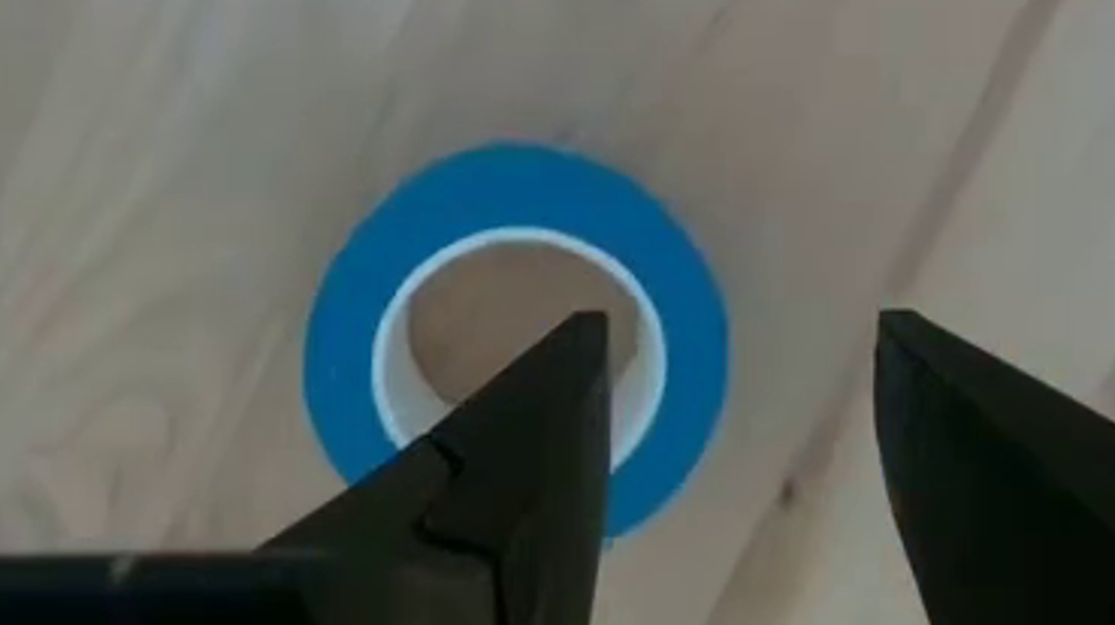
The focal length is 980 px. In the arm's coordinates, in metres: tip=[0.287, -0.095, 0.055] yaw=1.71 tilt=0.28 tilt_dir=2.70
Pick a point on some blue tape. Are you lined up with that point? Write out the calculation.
Blue tape: pixel (494, 188)
Spot straight below the gripper: (678, 277)
Offset right in the picture ≈ -0.026 m
Offset up in the picture ≈ 0.013 m
Picture right, in the arm's axes = (cos(yaw), sin(yaw)) = (cos(1.71), sin(1.71)) = (-0.139, 0.990)
Picture up, in the arm's axes = (-sin(yaw), cos(yaw)) = (-0.990, -0.139)
Move = offset right × picture right + offset up × picture up = -0.026 × (-0.139, 0.990) + 0.013 × (-0.990, -0.139) = (-0.009, -0.028) m
Goal = tip + move = (0.287, -0.095) + (-0.009, -0.028) = (0.278, -0.123) m
Distance to move = √((-0.009)² + (-0.028)²) = 0.029 m
Lined up (within 0.02 m)? 0.029 ≥ 0.02, so no
